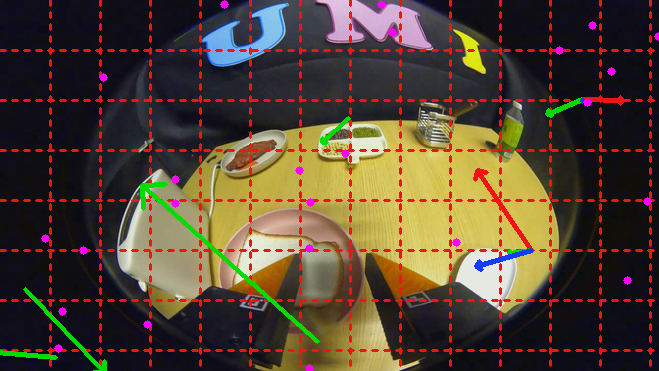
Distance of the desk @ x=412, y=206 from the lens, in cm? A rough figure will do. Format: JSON {"answer_cm": 25}
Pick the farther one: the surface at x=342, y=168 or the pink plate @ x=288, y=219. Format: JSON {"answer": "surface at x=342, y=168"}
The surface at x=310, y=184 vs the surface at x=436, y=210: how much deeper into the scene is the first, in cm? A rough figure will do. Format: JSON {"answer_cm": 8}
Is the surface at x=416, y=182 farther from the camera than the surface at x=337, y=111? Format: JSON {"answer": false}
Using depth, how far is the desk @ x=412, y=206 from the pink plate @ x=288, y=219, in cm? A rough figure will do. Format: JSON {"answer_cm": 20}
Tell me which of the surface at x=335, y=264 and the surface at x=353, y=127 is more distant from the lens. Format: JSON {"answer": "surface at x=353, y=127"}
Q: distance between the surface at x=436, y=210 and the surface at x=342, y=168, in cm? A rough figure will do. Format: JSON {"answer_cm": 20}
